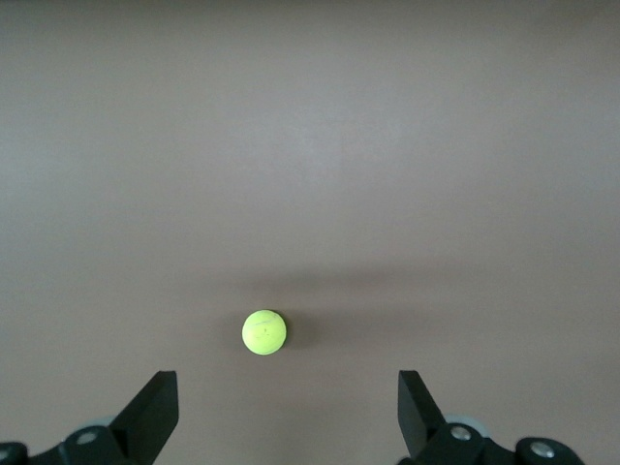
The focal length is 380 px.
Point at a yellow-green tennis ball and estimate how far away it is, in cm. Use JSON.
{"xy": [263, 333], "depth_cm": 52.6}
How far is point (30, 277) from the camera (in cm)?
61.4
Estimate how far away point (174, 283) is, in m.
0.603
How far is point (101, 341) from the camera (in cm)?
61.9
